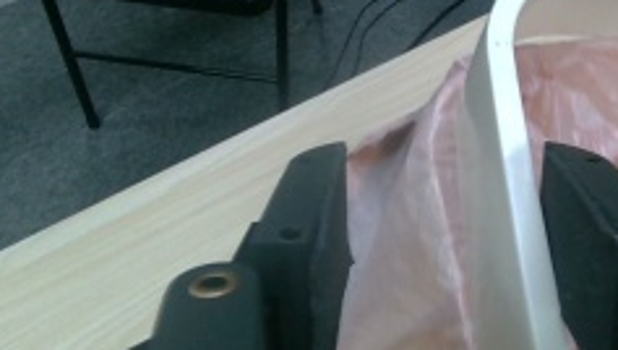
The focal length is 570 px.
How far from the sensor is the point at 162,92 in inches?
52.99

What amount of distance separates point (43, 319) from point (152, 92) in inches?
38.34

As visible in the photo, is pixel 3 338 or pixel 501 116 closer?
pixel 501 116

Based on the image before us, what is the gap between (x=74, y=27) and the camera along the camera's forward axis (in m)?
1.455

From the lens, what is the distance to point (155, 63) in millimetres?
1155

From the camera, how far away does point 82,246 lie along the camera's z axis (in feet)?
1.503

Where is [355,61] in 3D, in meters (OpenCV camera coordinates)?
(0.119, -0.280, 1.383)

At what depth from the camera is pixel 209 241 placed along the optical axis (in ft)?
1.498

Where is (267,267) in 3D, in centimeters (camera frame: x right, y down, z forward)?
(-0.5, 1.2, 7.5)

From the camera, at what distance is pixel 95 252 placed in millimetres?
456

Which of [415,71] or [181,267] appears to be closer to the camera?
[181,267]

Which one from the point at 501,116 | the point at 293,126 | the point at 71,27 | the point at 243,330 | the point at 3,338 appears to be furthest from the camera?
the point at 71,27

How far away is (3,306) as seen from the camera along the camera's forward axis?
1.439ft

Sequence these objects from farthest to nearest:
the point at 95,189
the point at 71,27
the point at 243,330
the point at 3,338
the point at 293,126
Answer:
the point at 71,27 → the point at 95,189 → the point at 293,126 → the point at 3,338 → the point at 243,330

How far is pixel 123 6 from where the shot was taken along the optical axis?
1482 millimetres

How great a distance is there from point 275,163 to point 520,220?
15.93 inches

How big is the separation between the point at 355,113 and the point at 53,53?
3.713 feet

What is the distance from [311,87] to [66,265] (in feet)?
3.129

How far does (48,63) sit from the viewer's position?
1398mm

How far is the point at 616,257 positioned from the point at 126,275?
1.380 ft

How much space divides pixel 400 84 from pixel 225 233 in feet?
0.689

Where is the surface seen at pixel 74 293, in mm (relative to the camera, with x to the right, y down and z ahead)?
(-168, 86, 440)
